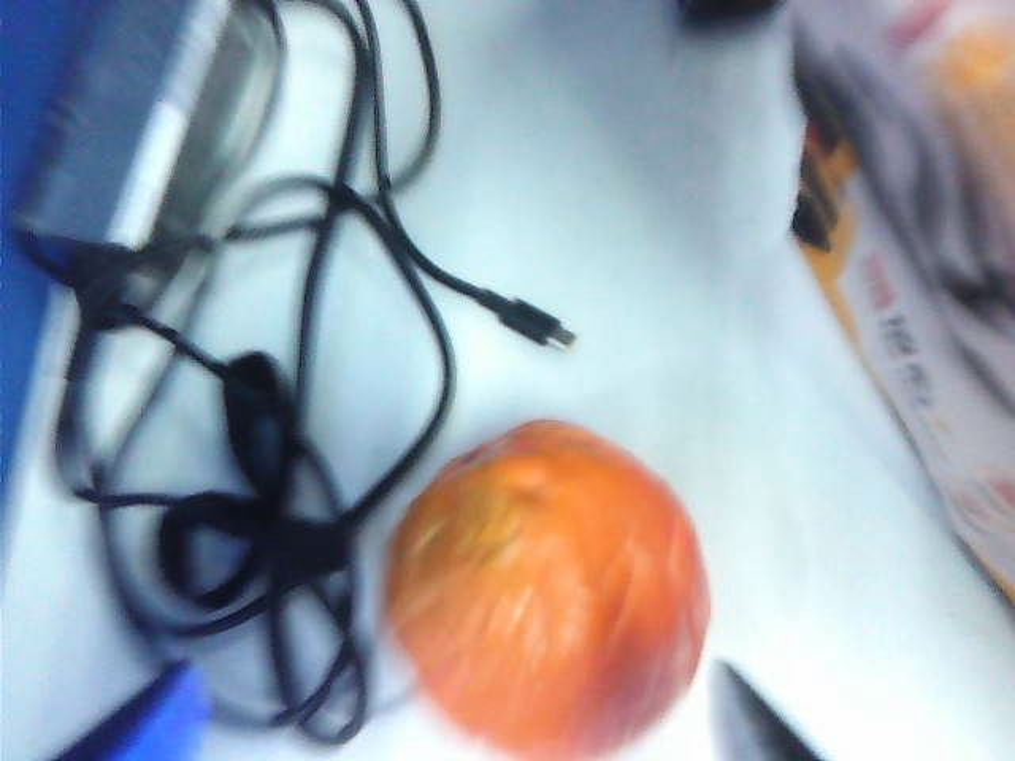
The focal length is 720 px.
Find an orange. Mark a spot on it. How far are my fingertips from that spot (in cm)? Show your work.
Where the fingertips would meet: pixel (450, 670), depth ≈ 9.5 cm
Orange: pixel (547, 590), depth ≈ 13.8 cm
Ahead = object depth - fingertip depth = 13.8 - 9.5 = 4.3 cm
Right of the fingertips ≈ 1.4 cm
Down from the fingertips ≈ 0.2 cm
Total distance = sqrt(ahead^2 + right^2 + down^2) = sqrt(4.3^2 + 1.4^2 + 0.2^2) = 4.5 cm
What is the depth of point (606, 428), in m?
0.221
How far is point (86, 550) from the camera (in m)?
0.242
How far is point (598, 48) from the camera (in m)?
0.259
